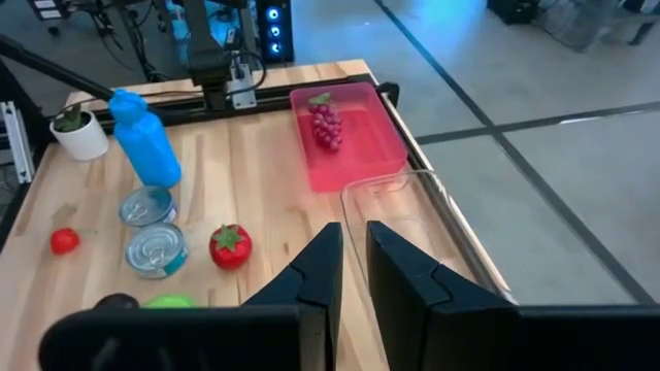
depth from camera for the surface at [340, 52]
271.0 centimeters
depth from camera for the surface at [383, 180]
64.8 centimeters
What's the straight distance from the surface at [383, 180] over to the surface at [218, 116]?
40.4 centimeters
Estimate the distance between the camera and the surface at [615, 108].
224.5 centimeters
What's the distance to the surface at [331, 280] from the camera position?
6.8 centimeters
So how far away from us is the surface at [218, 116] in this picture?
76.6 centimeters
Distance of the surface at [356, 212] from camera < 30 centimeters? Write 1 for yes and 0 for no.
0
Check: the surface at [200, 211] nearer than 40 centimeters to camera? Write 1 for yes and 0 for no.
0
